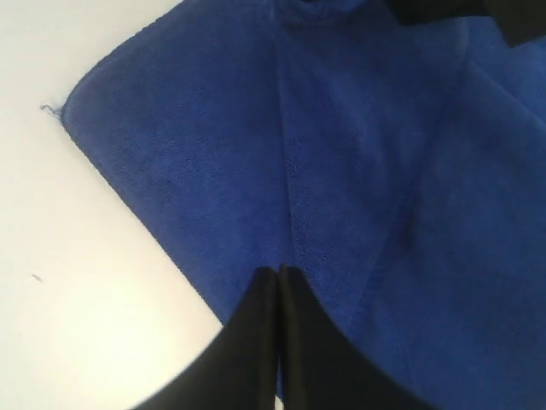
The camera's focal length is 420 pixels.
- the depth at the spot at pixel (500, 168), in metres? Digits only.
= 0.240
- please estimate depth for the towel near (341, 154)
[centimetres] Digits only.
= 23.8
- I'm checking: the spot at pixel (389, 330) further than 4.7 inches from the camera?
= yes
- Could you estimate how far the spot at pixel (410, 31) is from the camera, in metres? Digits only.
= 0.245
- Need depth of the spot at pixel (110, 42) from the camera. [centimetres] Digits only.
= 25.3
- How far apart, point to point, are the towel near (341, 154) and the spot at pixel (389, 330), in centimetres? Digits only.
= 10.0
